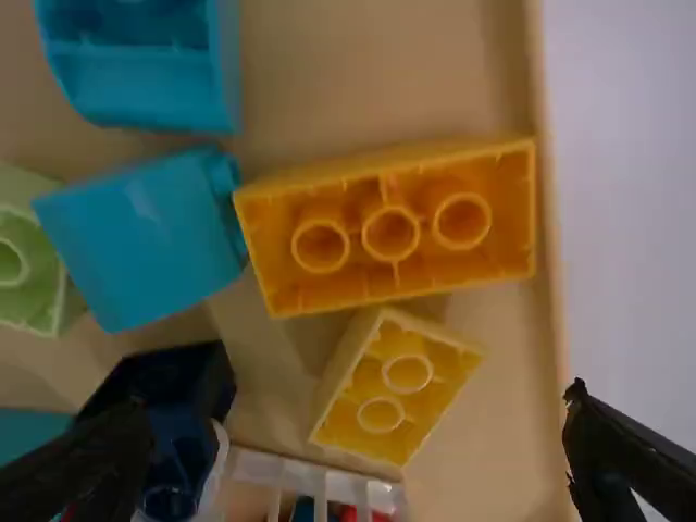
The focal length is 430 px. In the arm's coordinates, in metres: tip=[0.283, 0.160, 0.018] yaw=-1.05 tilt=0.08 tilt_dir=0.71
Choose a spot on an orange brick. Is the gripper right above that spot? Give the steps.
Orange brick: at (494, 208)
Where the gripper would land: (360, 360)
Error right in the image ≈ 0.032 m
Error up in the image ≈ 0.042 m
Image right, in the arm's axes = (cos(yaw), sin(yaw)) = (cos(-1.05), sin(-1.05)) = (0.498, -0.867)
Image up, in the arm's axes = (-sin(yaw), cos(yaw)) = (0.867, 0.498)
Move = error right × image right + error up × image up = 0.032 × (0.498, -0.867) + 0.042 × (0.867, 0.498) = (0.052, -0.007) m
New position = tip + move = (0.283, 0.160) + (0.052, -0.007) = (0.335, 0.153) m
Distance to move = √(0.052² + (-0.007)²) = 0.052 m
Lined up (within 0.02 m)? 0.052 ≥ 0.02, so no
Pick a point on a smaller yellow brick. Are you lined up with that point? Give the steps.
Smaller yellow brick: at (408, 395)
Where the gripper would land: (360, 360)
Error right in the image ≈ 0.015 m
Error up in the image ≈ -0.014 m
Image right, in the arm's axes = (cos(yaw), sin(yaw)) = (cos(-1.05), sin(-1.05)) = (0.498, -0.867)
Image up, in the arm's axes = (-sin(yaw), cos(yaw)) = (0.867, 0.498)
Move = error right × image right + error up × image up = 0.015 × (0.498, -0.867) + (-0.014) × (0.867, 0.498) = (-0.005, -0.020) m
New position = tip + move = (0.283, 0.160) + (-0.005, -0.020) = (0.278, 0.140) m
Distance to move = √((-0.005)² + (-0.020)²) = 0.021 m
Lined up (within 0.02 m)? 0.021 ≥ 0.02, so no
